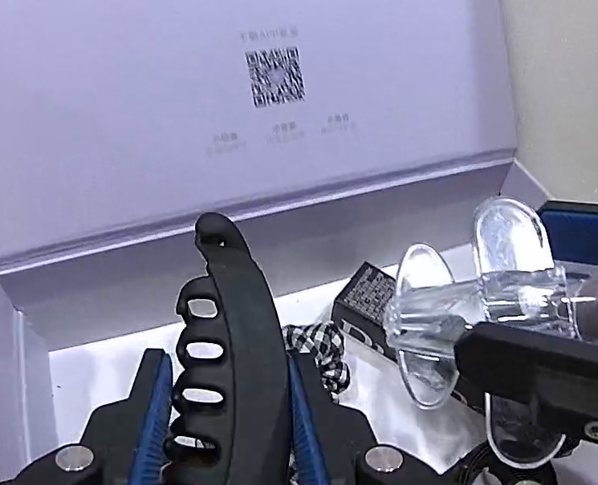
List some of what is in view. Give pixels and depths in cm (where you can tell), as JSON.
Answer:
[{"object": "open lavender box", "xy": [10, 377], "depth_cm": 13.0}, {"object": "checkered scrunchie", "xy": [319, 345]}]

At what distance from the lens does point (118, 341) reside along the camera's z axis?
190 mm

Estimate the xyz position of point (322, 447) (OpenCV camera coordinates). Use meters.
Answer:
(0.005, 0.038, 0.086)

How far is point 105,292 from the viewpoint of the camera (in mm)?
170

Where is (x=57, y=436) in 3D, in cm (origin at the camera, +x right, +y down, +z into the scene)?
(-8.9, 7.5, 16.0)

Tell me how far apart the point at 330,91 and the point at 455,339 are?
0.318ft

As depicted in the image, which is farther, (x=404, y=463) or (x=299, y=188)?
(x=299, y=188)

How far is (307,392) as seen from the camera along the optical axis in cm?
10.4

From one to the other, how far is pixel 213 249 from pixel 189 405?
4.5 centimetres

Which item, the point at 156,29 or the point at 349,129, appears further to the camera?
the point at 349,129

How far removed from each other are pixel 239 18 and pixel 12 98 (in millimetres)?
80

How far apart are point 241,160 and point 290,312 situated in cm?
7.5

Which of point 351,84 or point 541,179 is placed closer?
point 351,84

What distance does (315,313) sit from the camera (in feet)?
0.689

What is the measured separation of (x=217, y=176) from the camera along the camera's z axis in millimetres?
163

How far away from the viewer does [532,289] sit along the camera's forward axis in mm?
119

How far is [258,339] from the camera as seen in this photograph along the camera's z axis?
0.117 meters

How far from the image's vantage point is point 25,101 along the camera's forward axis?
13.4cm
